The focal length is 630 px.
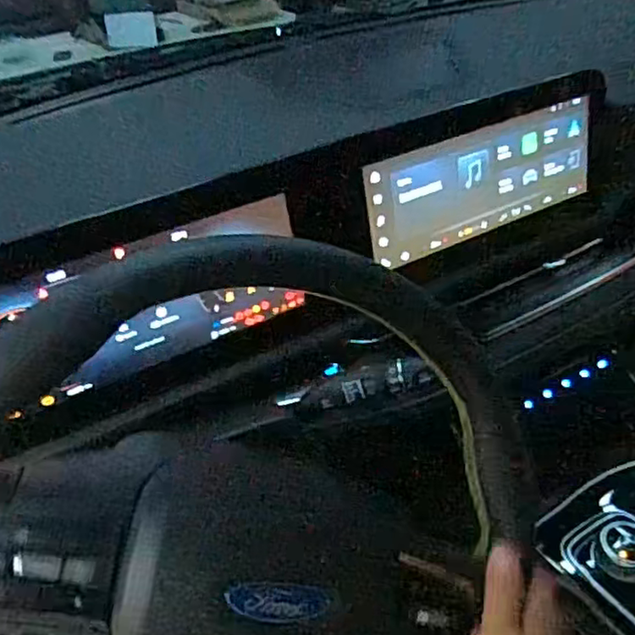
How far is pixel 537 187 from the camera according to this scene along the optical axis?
692 mm

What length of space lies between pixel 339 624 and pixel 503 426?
0.308 meters

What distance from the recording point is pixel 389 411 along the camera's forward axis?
1.568 ft

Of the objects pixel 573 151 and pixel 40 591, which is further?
pixel 573 151

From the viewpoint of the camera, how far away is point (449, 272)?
665mm

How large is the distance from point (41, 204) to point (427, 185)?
511mm

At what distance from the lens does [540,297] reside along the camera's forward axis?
71.9cm

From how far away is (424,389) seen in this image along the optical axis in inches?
18.81

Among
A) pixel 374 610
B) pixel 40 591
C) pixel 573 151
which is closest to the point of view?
pixel 40 591

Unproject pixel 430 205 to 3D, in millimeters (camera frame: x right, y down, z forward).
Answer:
(112, -111, 627)

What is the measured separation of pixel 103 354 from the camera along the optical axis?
0.516 metres

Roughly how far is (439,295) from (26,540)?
46.7 centimetres

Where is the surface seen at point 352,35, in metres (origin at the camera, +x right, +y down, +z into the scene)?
(0.053, -0.426, 0.956)

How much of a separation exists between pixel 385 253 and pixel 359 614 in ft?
1.068

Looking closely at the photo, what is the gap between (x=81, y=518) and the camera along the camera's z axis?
0.312 metres

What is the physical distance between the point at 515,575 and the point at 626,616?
242 mm

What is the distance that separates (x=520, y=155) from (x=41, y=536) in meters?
0.571

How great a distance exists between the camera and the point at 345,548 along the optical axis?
0.451 meters

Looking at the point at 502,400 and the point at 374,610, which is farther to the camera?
the point at 502,400

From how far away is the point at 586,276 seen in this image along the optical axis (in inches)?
29.56

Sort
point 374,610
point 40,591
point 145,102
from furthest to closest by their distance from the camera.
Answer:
point 145,102
point 374,610
point 40,591

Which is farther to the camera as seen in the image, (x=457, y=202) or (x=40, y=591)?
(x=457, y=202)

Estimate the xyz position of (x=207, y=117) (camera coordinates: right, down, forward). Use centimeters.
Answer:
(-16.3, -29.8, 94.2)
